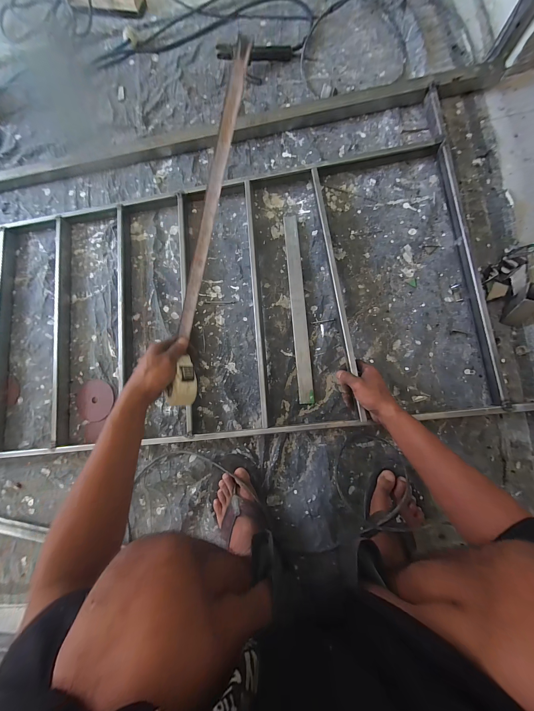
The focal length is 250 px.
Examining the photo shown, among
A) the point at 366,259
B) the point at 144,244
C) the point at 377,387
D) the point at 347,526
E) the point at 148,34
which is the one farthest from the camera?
the point at 148,34

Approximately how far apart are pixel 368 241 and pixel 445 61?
20.36 inches

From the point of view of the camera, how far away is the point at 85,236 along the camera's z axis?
712mm

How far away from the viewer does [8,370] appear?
2.215 feet

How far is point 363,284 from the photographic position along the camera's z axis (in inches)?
23.31

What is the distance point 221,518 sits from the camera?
21.34 inches

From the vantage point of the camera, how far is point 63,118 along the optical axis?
778 mm

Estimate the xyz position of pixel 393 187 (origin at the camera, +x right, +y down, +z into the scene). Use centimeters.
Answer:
(30.9, -41.2, 61.9)

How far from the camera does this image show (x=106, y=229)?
699 millimetres

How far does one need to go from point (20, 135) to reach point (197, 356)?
0.916 meters

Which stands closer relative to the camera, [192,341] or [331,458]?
[331,458]

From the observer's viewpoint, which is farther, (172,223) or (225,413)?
(172,223)

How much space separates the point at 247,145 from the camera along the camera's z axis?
26.97 inches

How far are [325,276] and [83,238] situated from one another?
675 millimetres

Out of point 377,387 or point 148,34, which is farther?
point 148,34

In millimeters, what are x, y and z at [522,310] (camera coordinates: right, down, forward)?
(528, -92, 525)

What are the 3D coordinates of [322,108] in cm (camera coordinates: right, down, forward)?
(14.2, -63.5, 65.1)

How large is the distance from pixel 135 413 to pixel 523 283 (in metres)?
0.783

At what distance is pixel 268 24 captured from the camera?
0.722 meters

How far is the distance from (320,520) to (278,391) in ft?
0.928

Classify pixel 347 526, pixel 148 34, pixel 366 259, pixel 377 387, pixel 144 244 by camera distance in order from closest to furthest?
1. pixel 377 387
2. pixel 347 526
3. pixel 366 259
4. pixel 144 244
5. pixel 148 34

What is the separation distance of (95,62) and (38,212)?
49.7cm

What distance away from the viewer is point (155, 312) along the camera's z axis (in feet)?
2.125
